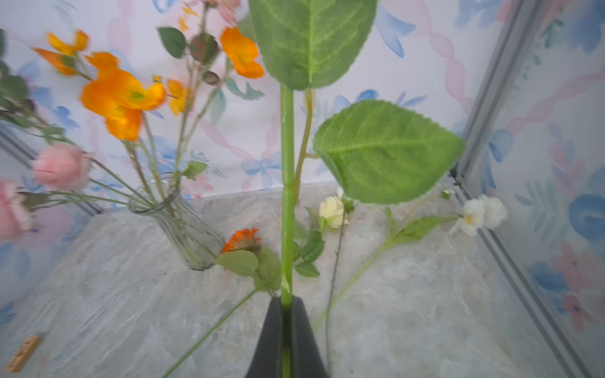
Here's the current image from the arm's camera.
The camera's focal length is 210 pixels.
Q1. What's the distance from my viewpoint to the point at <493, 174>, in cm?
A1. around 42.2 cm

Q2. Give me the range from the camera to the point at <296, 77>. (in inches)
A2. around 3.0 in

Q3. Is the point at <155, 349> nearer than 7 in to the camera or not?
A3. no

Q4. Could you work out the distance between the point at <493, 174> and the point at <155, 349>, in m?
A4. around 0.747 m

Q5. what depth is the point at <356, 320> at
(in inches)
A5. around 14.9 in

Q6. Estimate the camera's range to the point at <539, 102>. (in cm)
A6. around 32.2 cm

